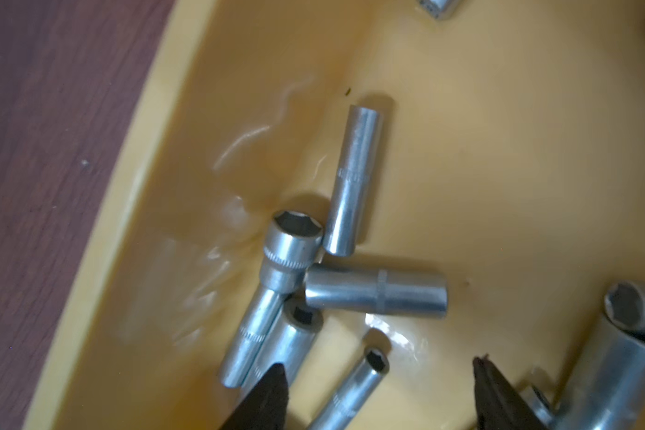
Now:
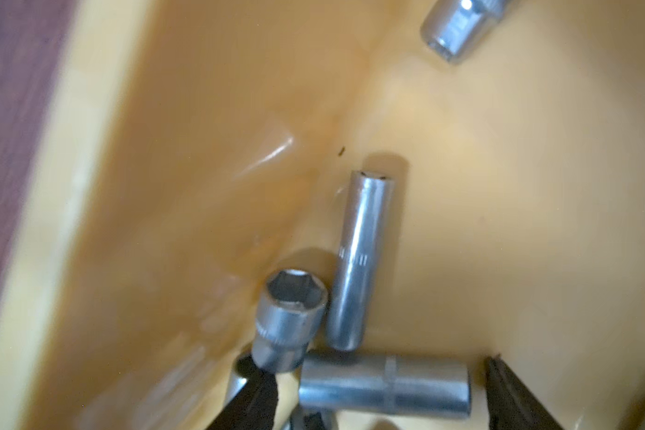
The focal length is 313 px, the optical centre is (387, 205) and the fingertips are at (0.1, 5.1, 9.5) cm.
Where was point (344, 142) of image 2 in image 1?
[349, 84]
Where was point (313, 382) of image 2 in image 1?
[316, 286]
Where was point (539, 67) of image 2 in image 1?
[509, 24]
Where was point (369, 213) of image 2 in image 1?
[362, 138]
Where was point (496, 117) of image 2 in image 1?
[473, 66]
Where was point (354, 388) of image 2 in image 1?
[351, 291]
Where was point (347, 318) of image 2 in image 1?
[344, 227]
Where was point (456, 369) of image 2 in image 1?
[438, 279]
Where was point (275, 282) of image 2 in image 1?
[281, 218]
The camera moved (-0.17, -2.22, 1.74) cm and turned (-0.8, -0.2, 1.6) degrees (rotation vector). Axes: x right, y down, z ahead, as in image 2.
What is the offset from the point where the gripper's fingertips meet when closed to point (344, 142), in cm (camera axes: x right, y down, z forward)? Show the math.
In image 1: (349, 84)
Lens distortion: small, but non-square pixels can throw off triangulation
Depth ≈ 8.5 cm
Right of the camera = (x - centre x) * depth / focal length = (344 - 387) * 8.5 / 313 = -1.2 cm
Down from the camera = (y - centre y) * depth / focal length = (142 - 205) * 8.5 / 313 = -1.7 cm
From the fingertips = (right, down, depth) - fingertips = (-1.2, -1.7, 8.5) - (0.1, 5.1, 9.5) = (-1.3, -6.8, -1.0) cm
Between the fingers? no
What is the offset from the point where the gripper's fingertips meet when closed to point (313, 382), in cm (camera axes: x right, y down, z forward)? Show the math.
In image 1: (316, 286)
Lens distortion: small
With the camera's turn undone = (316, 286) rotated by (0.8, 0.2, -1.6) degrees = (320, 283)
Parallax in y = 283 - 382 = -99 px
Pixels from centre = 283 - 205 = 78 px
Depth = (focal length * move down - pixels from centre * move ahead) / parallax = (313 * (-2.22) - 78 * 1.74) / (-99) = (-694.86 - 135.72) / (-99) = -830.58 / (-99) = 8.4 cm
Right of the camera ≈ -2.0 cm
Down from the camera ≈ 4.4 cm
From the fingertips = (right, down, depth) - fingertips = (-2.0, 4.4, 8.4) - (0.1, 5.1, 9.5) = (-2.1, -0.7, -1.1) cm
Between the fingers? maybe
